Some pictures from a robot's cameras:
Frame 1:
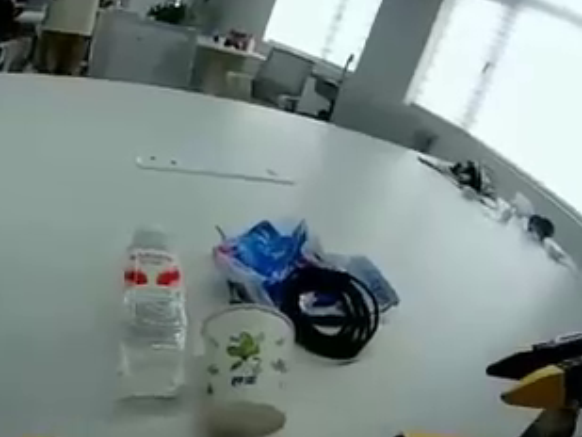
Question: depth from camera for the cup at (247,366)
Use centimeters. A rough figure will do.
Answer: approx. 25 centimetres

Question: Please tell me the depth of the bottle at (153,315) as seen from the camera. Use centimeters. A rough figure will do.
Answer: approx. 27 centimetres

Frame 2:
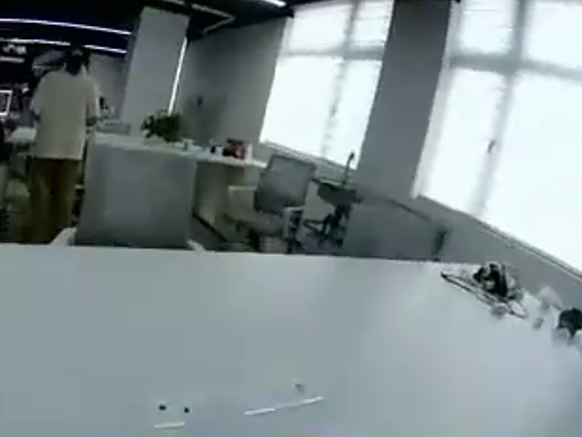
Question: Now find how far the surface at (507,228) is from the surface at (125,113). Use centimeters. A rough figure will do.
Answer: approx. 497 centimetres

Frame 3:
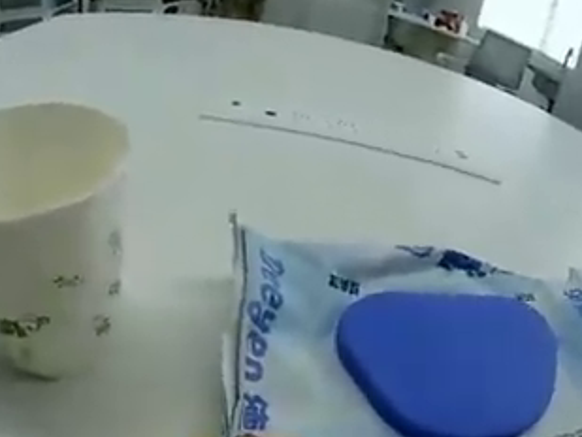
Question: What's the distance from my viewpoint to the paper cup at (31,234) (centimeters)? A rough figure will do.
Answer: approx. 8 centimetres

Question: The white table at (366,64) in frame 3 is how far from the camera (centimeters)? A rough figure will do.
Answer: approx. 64 centimetres

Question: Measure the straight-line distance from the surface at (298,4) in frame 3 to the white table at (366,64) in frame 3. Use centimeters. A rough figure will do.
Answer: approx. 89 centimetres

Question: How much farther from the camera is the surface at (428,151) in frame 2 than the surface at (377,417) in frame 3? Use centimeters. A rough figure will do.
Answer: 275 centimetres

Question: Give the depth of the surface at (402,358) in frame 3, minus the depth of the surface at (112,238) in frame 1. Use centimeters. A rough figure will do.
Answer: -26 centimetres

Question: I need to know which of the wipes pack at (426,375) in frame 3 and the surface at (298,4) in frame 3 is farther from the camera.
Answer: the surface at (298,4) in frame 3

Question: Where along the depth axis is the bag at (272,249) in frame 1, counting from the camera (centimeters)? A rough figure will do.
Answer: approx. 43 centimetres

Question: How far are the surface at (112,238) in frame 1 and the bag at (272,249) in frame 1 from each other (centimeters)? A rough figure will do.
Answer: approx. 18 centimetres

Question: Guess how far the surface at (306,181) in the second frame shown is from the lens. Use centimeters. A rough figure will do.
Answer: approx. 318 centimetres

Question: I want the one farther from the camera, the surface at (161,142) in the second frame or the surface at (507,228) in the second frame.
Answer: the surface at (161,142) in the second frame

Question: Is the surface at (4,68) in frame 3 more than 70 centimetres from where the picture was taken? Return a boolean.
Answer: false

